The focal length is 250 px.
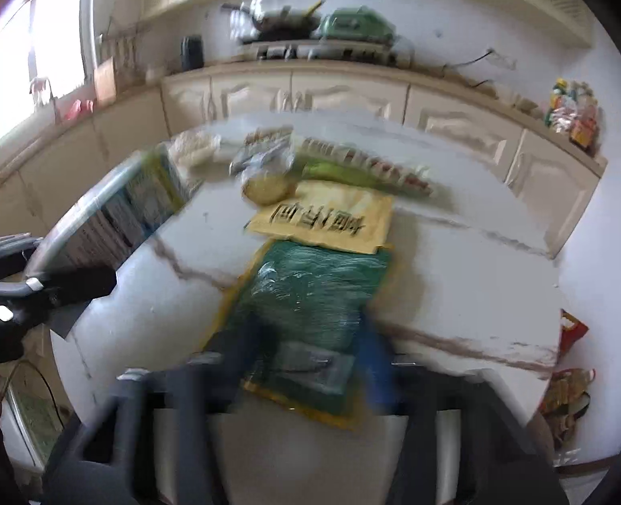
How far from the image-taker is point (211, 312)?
13.5 centimetres

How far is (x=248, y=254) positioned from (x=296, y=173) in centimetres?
9.6

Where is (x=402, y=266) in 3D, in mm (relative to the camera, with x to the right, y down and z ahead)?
(62, 9, 162)

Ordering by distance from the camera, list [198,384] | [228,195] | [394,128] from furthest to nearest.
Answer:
[394,128] → [228,195] → [198,384]

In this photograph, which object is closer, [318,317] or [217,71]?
[318,317]

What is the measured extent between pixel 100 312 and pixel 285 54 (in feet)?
3.614

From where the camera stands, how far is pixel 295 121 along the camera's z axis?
1.219ft

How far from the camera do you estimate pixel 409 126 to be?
66.9 cm

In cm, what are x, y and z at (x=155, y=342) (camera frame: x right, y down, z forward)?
(-9.0, 5.3, 11.8)

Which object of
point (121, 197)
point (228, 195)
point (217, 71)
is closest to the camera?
point (121, 197)

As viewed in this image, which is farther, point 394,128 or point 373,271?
point 394,128

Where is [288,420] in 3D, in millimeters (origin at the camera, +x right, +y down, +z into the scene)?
(-10, 79, 97)

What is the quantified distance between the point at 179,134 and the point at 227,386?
4.504ft

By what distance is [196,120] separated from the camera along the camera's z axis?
38.36 inches

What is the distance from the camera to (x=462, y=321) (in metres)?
0.131

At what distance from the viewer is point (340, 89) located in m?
0.678

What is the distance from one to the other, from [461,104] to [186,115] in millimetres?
1166

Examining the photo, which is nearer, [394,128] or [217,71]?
[394,128]

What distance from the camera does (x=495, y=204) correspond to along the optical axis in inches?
8.85

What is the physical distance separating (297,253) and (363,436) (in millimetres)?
114

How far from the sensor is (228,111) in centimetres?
88.9

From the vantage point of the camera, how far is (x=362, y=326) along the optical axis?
4.32 inches

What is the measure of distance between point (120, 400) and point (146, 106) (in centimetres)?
134.6
